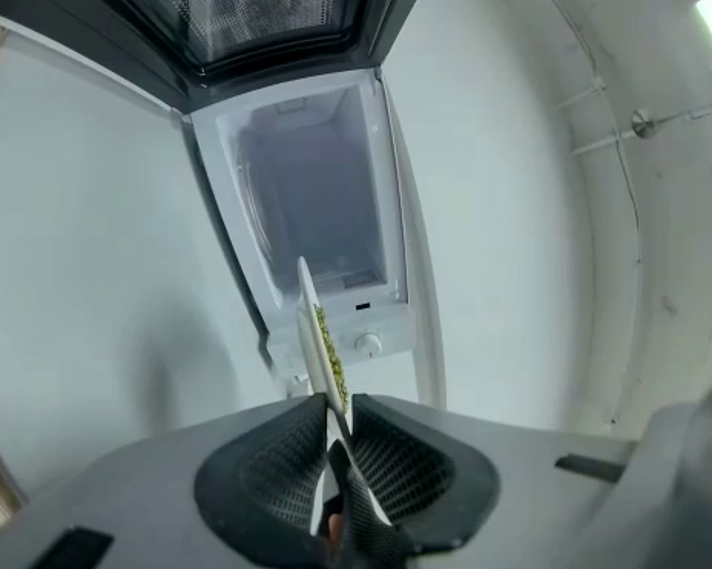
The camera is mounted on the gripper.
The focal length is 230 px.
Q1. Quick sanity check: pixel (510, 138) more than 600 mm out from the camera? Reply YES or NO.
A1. YES

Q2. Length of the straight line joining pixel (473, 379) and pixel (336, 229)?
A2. 1566 mm

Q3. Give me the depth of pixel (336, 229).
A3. 557 mm

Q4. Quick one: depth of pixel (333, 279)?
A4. 403 mm

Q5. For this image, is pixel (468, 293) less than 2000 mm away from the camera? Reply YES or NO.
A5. YES

